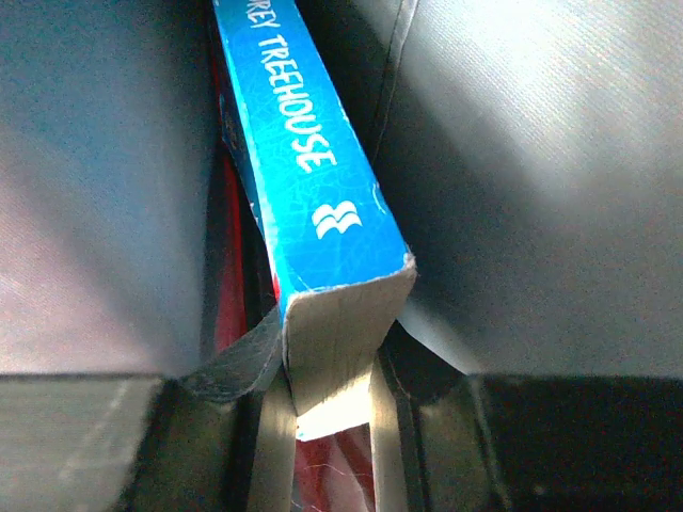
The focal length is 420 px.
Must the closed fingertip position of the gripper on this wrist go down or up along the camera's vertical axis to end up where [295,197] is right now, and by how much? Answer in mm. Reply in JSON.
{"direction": "up", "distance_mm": 31}

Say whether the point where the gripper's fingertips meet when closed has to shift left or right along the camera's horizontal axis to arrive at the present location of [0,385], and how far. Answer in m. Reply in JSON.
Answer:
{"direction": "left", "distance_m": 0.025}

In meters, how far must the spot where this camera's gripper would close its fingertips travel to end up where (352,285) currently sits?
0.070

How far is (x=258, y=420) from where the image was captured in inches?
2.57

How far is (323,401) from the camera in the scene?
0.127m

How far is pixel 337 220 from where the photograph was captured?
8.8 cm

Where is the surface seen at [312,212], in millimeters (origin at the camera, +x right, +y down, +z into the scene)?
(-7, -9, 89)

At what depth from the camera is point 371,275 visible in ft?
0.267

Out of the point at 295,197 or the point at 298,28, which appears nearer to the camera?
the point at 295,197

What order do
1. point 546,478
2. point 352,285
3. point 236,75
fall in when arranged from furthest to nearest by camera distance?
point 236,75
point 352,285
point 546,478

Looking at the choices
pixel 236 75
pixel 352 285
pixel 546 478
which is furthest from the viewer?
pixel 236 75

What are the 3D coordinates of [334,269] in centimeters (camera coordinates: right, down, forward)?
(-0.2, 0.3, 8.2)

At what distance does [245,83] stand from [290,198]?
0.044 meters

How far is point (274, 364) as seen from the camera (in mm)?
87

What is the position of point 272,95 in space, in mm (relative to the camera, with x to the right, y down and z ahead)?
(-19, -42, 110)

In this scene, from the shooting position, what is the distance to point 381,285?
83 millimetres

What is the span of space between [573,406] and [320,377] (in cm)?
8.3

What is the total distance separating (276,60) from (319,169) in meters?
0.045

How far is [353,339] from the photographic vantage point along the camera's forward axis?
0.323ft

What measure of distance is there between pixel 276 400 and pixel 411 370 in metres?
0.027

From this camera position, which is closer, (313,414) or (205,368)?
(205,368)

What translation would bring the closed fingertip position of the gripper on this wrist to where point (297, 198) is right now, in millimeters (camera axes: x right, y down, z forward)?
(-7, -30, -58)

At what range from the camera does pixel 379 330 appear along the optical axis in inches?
3.91

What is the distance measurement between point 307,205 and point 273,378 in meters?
0.036

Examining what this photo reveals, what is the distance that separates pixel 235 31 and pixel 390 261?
0.300ft

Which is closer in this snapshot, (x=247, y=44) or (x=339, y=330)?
(x=339, y=330)

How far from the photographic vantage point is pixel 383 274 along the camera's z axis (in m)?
0.082
